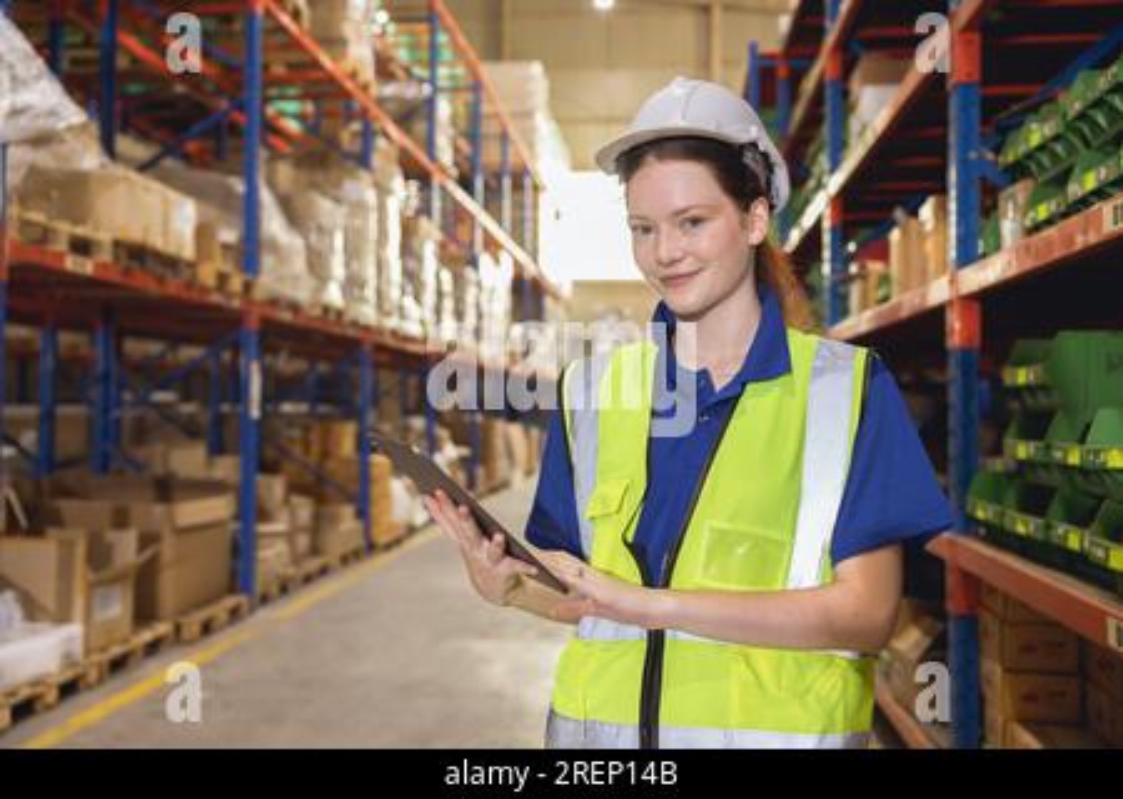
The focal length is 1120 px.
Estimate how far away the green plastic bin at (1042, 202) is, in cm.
284.2
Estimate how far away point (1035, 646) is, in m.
3.264
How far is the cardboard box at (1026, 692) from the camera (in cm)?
326.0
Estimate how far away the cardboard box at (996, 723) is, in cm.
335.5
